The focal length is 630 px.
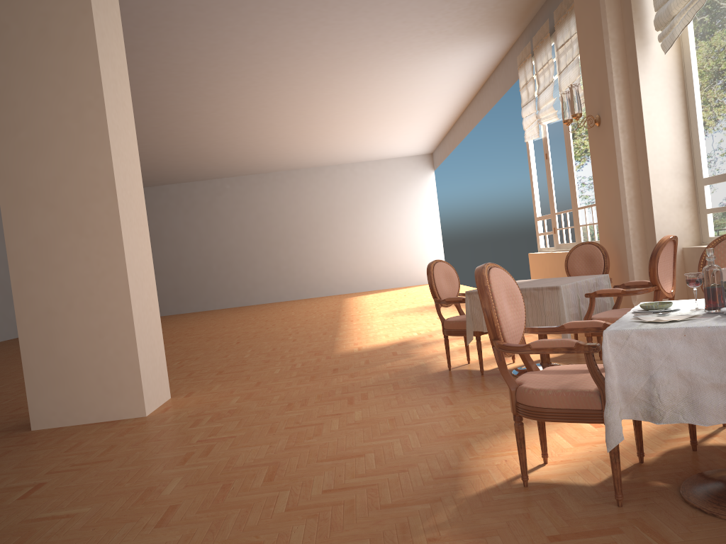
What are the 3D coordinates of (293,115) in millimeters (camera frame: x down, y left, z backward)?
(-3253, 1385, -12470)

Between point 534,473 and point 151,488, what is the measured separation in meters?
1.86

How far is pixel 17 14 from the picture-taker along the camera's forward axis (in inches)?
188

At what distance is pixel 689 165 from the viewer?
4.94m

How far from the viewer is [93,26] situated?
478cm

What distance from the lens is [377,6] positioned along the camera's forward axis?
755 cm

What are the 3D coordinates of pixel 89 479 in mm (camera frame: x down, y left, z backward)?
(1087, 1488, -3422)

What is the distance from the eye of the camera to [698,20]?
465 centimetres

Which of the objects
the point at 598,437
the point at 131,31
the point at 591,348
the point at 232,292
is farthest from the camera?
the point at 232,292

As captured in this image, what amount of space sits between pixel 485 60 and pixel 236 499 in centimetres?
912

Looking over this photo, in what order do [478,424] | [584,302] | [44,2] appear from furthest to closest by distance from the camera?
[44,2], [584,302], [478,424]

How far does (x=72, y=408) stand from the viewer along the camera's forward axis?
4864mm

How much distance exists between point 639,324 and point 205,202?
1835 centimetres

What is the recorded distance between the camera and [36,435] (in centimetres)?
468

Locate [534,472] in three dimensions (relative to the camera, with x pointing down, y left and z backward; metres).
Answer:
(0.84, -0.74, -2.73)

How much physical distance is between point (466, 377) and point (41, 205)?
3.53 meters

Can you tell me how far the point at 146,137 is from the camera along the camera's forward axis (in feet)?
41.9

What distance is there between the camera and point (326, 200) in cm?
1942

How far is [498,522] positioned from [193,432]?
2504mm

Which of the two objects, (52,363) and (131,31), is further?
(131,31)

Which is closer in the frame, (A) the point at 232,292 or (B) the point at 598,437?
(B) the point at 598,437

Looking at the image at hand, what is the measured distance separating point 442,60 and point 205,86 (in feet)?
12.4
